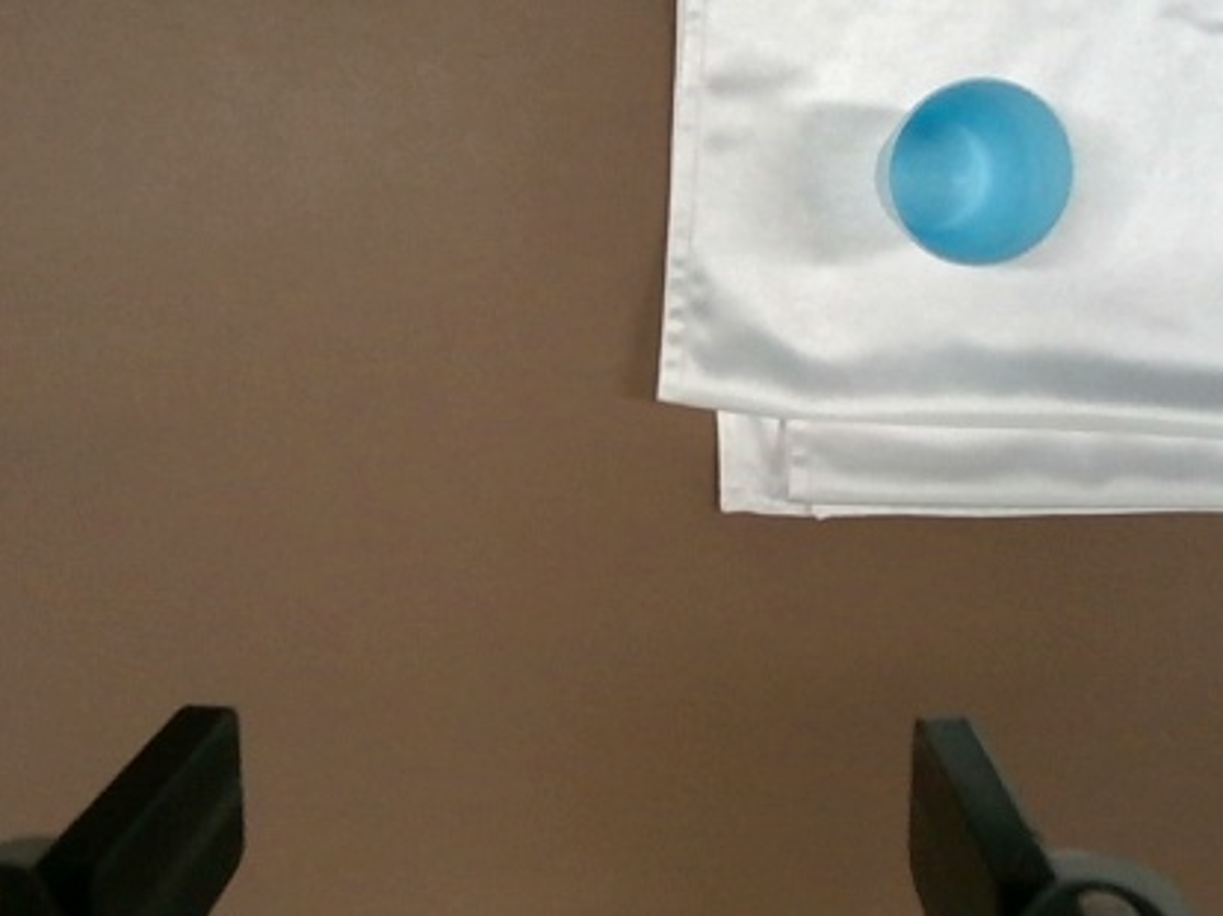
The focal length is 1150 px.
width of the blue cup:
7.5 centimeters.
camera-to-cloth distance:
53.3 centimeters.
